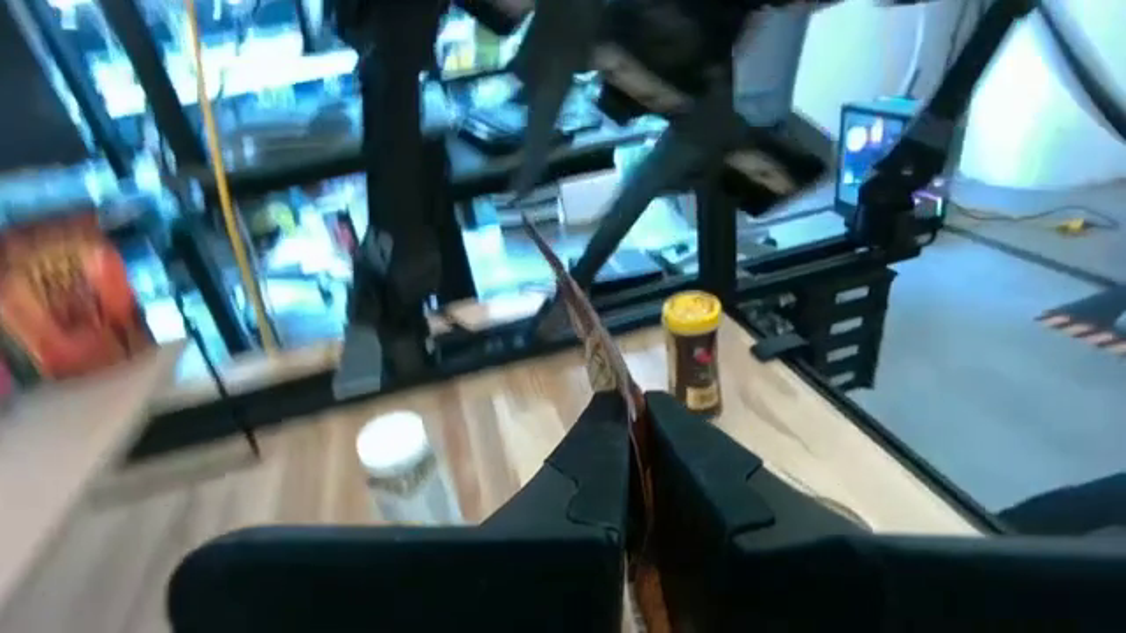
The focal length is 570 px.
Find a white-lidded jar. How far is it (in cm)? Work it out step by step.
Location: (409, 482)
Edge pixels: (370, 490), (436, 461)
Apparent size = √((436 - 370)² + (490 - 461)²) = 72 px
Physical size ≈ 4.6 cm
Distance from the camera = focal length · physical size / apparent size = 570 · 4.6 / 72 = 36.4 cm
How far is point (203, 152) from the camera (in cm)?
87.3
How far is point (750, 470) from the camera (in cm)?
7.1
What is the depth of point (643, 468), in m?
0.088
